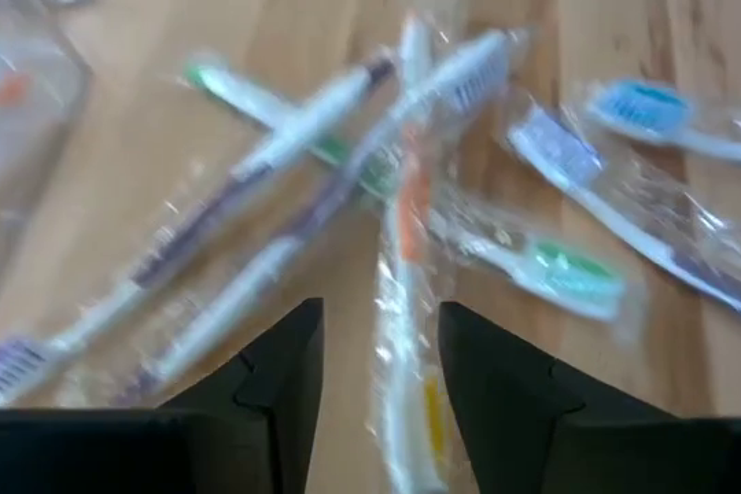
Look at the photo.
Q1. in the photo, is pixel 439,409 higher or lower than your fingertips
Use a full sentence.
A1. In the photo, pixel 439,409 appears lower than the fingertips.

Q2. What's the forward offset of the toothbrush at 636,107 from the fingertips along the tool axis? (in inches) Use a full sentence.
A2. Only counting the approach direction, the toothbrush at 636,107 is forward of the fingertip plane by 2.5 in.

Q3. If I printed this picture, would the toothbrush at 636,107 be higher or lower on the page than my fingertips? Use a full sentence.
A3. In the picture, the toothbrush at 636,107 appears higher than the fingertips.

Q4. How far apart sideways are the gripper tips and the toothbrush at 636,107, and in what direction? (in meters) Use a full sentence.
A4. For the fingers to line up with the toothbrush at 636,107, the hand should shift 0.091 m to the right.

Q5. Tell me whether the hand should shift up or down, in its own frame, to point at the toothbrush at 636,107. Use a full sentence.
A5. For pointing at the toothbrush at 636,107, the required vertical shift in the gripper's own frame is up.

